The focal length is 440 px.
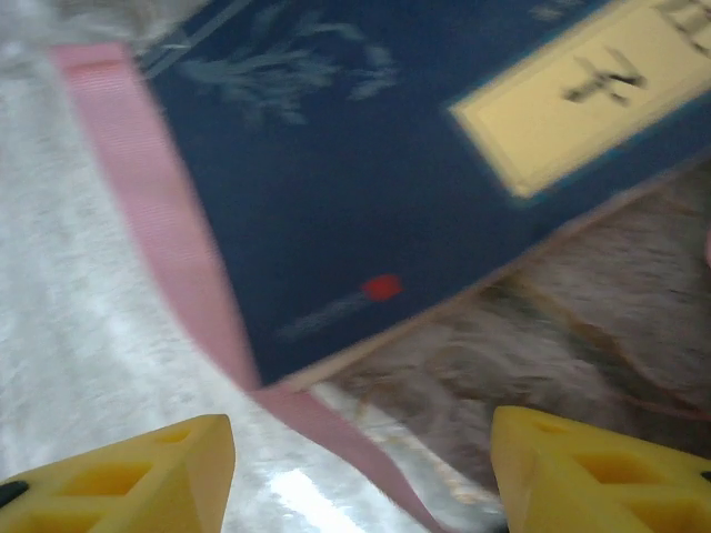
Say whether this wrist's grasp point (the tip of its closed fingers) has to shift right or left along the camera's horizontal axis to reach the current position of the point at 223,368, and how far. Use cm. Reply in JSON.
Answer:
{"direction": "left", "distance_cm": 4.5}

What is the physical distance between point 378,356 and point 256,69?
9.9 centimetres

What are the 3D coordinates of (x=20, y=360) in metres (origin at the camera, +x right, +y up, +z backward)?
(-0.130, -0.036, -0.166)

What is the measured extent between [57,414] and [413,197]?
0.152 meters

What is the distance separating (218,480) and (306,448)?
0.051 meters

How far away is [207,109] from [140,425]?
111mm

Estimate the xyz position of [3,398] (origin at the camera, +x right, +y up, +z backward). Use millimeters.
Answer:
(-137, -51, -167)

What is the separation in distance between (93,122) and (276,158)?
8.8cm

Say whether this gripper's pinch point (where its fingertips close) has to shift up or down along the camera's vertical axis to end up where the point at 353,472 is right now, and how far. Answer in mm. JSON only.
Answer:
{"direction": "down", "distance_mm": 26}

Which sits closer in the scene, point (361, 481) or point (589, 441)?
point (589, 441)

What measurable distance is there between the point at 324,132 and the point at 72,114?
0.371 feet

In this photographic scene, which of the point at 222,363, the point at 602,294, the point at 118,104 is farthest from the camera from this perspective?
the point at 118,104

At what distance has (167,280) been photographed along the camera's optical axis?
15.2 cm

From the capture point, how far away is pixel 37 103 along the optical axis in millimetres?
176

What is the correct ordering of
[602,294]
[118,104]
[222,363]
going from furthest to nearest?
1. [118,104]
2. [222,363]
3. [602,294]

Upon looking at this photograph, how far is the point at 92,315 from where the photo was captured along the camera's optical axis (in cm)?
15.9

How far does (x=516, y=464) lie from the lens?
0.082m

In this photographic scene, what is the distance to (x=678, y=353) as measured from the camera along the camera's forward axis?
111 millimetres

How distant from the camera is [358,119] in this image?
12.6 cm

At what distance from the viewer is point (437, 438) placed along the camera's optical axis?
12.4 cm

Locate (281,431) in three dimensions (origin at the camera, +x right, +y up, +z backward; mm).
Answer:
(-24, -52, -136)

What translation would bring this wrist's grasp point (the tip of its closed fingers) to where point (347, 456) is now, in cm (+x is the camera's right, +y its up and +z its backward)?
(-0.4, -2.2, -3.7)

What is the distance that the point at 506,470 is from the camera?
8.7 centimetres

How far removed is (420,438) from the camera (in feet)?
0.411

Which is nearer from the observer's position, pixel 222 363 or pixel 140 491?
pixel 140 491

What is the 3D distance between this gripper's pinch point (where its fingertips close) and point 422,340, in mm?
41

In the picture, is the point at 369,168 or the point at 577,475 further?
the point at 369,168
